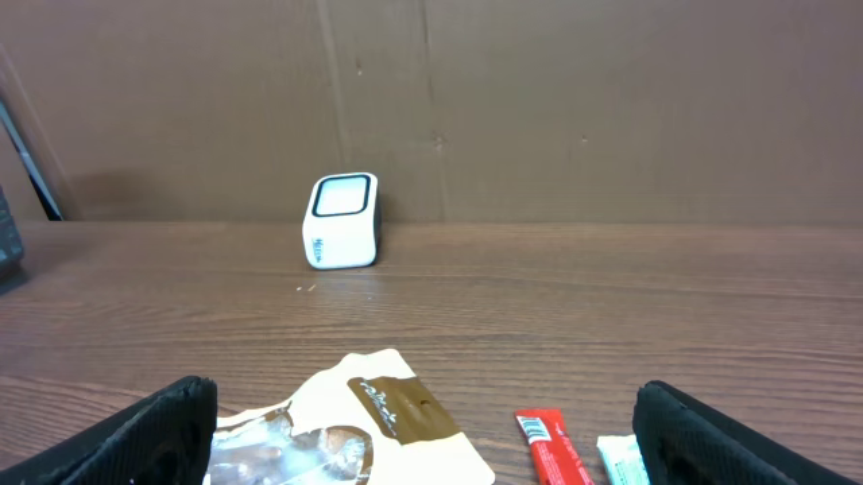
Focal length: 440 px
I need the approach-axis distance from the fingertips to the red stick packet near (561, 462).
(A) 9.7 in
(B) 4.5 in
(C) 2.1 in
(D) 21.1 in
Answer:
B
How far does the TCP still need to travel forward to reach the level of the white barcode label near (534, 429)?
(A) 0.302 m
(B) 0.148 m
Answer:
B
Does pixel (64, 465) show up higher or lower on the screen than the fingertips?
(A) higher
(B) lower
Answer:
B
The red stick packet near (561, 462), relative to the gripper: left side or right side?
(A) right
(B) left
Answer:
A
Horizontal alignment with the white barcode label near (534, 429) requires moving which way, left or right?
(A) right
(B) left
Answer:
A
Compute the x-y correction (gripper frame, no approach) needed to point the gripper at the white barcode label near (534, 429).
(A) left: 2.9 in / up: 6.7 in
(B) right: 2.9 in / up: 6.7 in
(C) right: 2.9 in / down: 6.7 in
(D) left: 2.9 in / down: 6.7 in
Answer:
C
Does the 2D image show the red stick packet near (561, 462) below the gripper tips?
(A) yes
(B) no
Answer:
A
